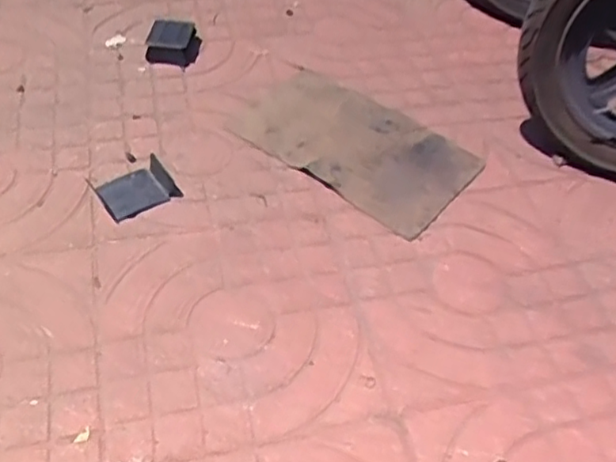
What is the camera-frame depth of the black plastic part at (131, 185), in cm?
83.9
